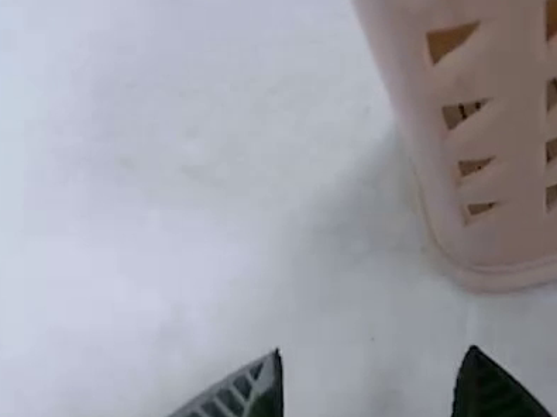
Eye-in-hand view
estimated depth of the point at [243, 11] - 224 millimetres
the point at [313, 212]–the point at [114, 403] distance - 76 millimetres
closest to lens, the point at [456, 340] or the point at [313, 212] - the point at [456, 340]
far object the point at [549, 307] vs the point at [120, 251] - the point at [120, 251]
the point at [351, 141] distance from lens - 182 millimetres
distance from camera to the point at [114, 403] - 176 millimetres
